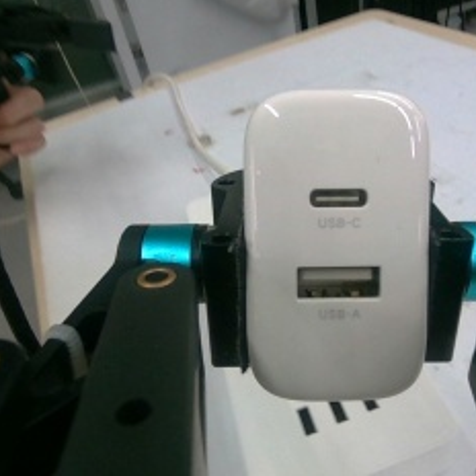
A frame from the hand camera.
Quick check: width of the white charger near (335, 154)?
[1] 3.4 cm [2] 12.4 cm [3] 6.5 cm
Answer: [1]
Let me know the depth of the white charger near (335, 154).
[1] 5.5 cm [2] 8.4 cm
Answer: [2]
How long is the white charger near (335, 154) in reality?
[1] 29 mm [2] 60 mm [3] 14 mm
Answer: [2]
